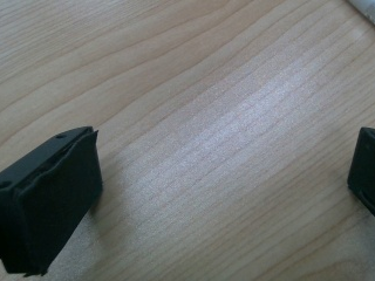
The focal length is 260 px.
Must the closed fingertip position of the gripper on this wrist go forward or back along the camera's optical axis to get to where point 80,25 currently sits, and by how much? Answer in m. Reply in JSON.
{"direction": "forward", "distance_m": 0.021}

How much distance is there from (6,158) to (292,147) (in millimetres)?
115

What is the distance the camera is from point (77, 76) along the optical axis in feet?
0.393

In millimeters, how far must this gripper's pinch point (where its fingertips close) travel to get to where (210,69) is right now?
36

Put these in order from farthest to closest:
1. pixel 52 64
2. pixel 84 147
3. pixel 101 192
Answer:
pixel 52 64 > pixel 101 192 > pixel 84 147

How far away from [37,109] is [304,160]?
0.375ft

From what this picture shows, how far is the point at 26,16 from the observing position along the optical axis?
0.445 feet

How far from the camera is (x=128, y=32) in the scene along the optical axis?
0.421 feet

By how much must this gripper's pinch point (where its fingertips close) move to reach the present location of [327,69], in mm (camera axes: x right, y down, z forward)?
(46, -35, 3)

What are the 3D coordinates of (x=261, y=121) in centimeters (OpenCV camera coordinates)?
(3.2, -0.8, 10.6)

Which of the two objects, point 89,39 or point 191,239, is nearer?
point 191,239

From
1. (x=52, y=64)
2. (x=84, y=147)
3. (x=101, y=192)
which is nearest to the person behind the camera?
(x=84, y=147)

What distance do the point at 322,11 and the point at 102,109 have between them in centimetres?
12.1

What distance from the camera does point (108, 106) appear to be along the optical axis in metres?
0.113

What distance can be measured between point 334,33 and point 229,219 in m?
0.105

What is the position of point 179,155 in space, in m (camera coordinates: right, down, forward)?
(-0.003, 0.006, 0.103)

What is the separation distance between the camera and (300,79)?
0.368ft

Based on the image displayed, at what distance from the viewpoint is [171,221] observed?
9.3 cm

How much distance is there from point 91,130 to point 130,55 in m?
0.053

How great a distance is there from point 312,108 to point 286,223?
5.1 cm

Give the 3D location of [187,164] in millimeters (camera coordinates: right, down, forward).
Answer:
(0, 10, 101)

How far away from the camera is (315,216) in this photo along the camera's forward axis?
9.0cm

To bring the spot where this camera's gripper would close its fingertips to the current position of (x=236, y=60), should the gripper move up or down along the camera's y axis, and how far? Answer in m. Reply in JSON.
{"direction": "up", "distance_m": 0.040}

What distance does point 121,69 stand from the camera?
0.120 metres

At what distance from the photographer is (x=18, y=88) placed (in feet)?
0.391

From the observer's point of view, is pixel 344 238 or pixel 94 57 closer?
pixel 344 238

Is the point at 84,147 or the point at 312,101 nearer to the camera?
the point at 84,147
